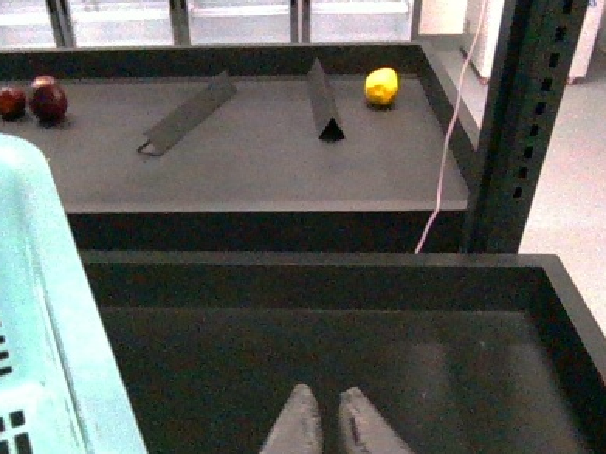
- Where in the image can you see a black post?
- (538,64)
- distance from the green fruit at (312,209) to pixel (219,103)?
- I can't see the green fruit here.
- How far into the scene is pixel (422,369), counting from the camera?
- Looks like 68.3 centimeters.
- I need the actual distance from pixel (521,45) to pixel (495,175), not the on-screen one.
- Around 14.6 centimeters.
